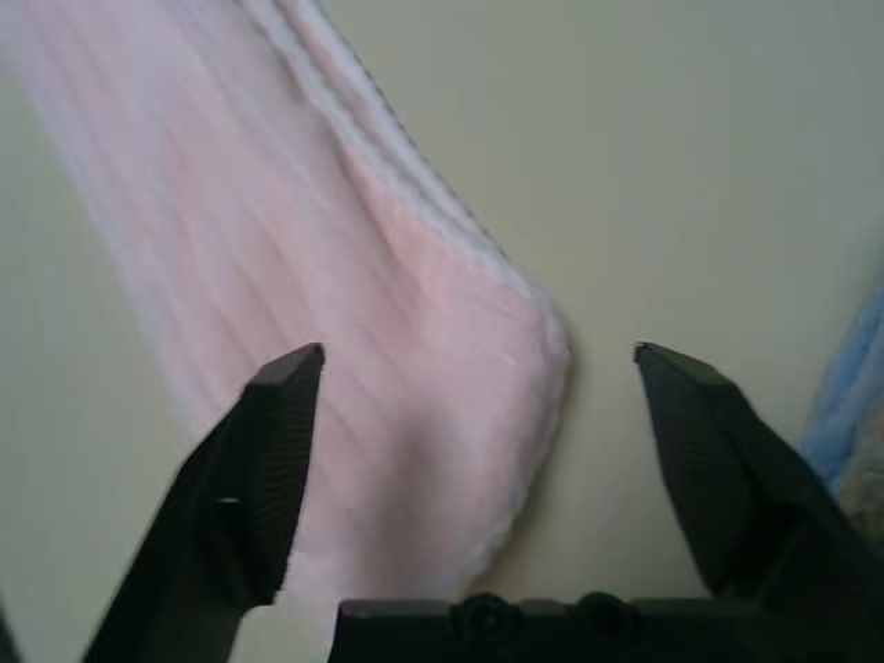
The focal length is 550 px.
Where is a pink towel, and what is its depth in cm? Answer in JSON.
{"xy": [271, 217], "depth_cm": 23.8}
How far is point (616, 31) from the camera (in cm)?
23.7
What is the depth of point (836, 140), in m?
0.21
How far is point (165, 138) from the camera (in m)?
0.25
